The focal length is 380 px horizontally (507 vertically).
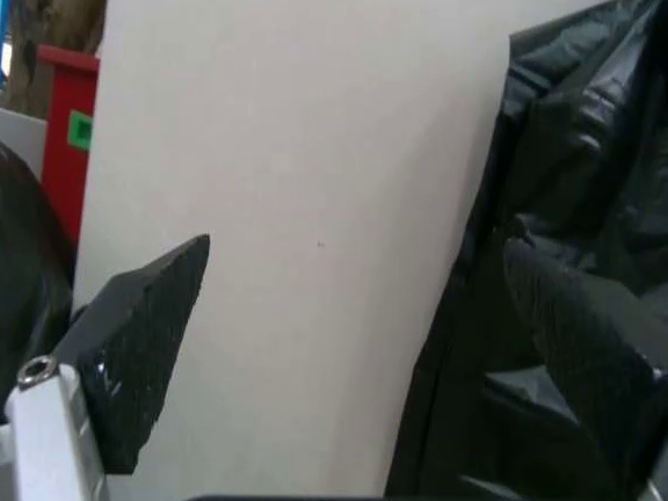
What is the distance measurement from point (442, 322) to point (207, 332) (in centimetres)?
26.1

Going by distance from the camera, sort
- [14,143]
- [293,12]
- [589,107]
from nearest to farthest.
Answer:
1. [589,107]
2. [293,12]
3. [14,143]

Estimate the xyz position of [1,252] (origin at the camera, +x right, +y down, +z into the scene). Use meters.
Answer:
(-0.312, 0.001, 0.341)

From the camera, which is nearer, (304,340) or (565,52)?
(565,52)

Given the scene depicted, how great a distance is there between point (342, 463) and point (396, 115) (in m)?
0.304

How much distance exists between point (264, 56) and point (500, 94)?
247 millimetres

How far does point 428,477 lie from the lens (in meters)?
0.368

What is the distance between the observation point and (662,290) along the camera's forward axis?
13.41 inches

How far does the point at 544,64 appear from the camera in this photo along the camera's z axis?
32.6 centimetres

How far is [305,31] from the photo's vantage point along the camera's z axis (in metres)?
0.387

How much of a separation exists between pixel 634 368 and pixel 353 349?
36.4 cm

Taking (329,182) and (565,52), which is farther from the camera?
(329,182)

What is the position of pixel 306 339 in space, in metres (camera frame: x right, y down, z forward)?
(-0.031, 0.076, 0.429)

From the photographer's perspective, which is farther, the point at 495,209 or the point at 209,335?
the point at 209,335

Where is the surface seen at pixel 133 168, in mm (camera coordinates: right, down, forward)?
(-222, -68, 409)

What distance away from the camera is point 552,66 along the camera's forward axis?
32.5cm

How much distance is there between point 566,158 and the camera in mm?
321

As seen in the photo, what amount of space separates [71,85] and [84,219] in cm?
23.5

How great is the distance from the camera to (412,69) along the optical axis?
0.390m

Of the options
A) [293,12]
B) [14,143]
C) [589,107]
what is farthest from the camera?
[14,143]

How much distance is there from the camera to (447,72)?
0.389 m

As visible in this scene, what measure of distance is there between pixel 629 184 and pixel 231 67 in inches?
15.37

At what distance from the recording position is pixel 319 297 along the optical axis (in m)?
0.423
